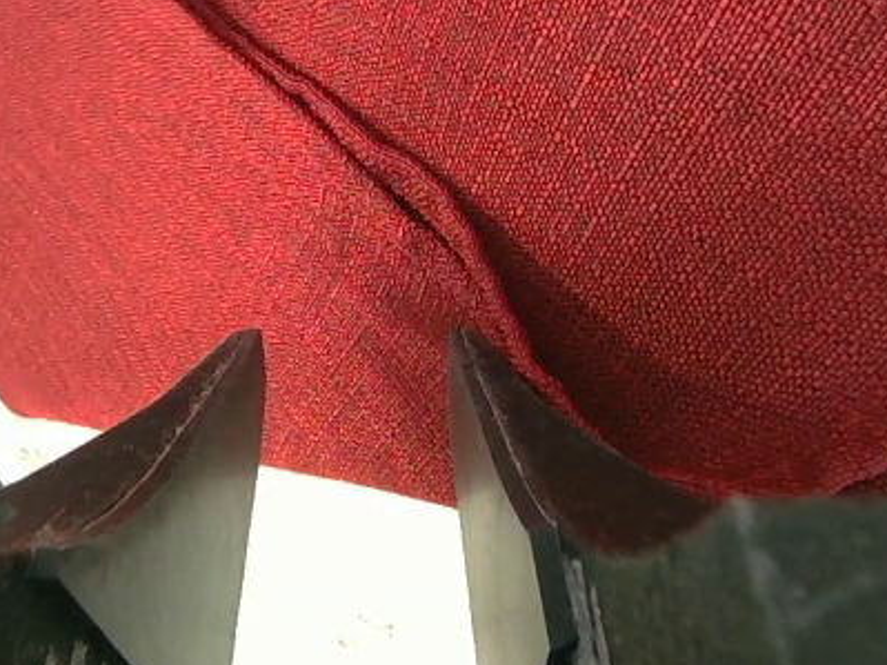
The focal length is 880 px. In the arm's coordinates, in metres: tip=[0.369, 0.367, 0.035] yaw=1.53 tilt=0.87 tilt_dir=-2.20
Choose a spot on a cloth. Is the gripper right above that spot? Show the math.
Cloth: pixel (639, 41)
Spot straight below the gripper: (410, 321)
Gap right in the image ≈ 0.040 m
Gap up in the image ≈ 0.057 m
Image right, in the arm's axes = (cos(yaw), sin(yaw)) = (cos(1.53), sin(1.53)) = (0.041, 0.999)
Image up, in the arm's axes = (-sin(yaw), cos(yaw)) = (-0.999, 0.041)
Move = gap right * image right + gap up * image up = 0.040 * (0.041, 0.999) + 0.057 * (-0.999, 0.041) = (-0.055, 0.042) m
Target = tip + move = (0.369, 0.367) + (-0.055, 0.042) = (0.314, 0.409) m
Length of the move = sqrt((-0.055)^2 + 0.042^2) = 0.069 m
Lined up (within 0.02 m)? 0.069 >= 0.02, so no
